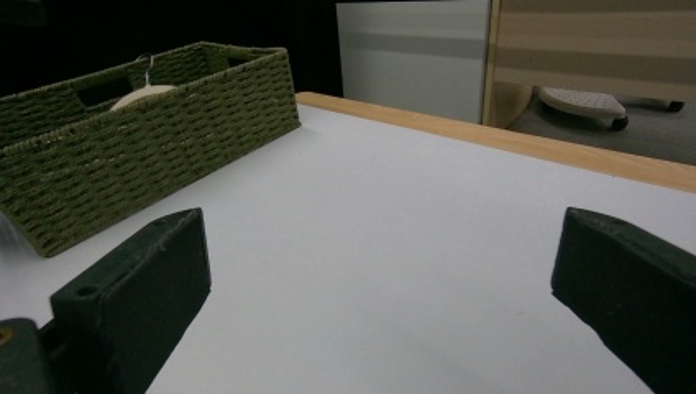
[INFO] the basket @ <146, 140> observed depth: 41.5cm
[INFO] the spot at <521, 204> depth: 35.6cm
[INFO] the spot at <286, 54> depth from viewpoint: 52.5cm
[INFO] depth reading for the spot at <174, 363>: 25.9cm
